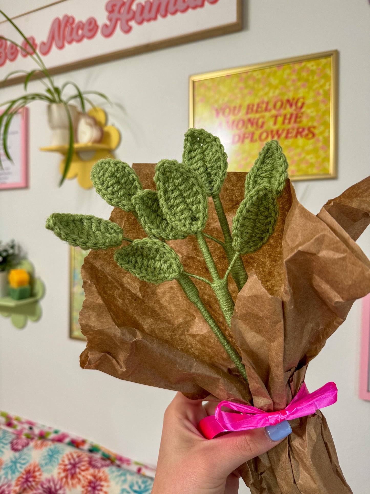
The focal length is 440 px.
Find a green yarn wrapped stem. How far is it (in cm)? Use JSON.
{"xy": [211, 321], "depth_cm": 43.0}
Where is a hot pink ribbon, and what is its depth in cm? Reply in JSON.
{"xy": [267, 418], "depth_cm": 43.0}
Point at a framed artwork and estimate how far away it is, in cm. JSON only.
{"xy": [273, 112], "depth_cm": 92.9}
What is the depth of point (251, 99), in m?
0.948
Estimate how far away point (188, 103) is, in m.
1.038
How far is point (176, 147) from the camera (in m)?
1.062
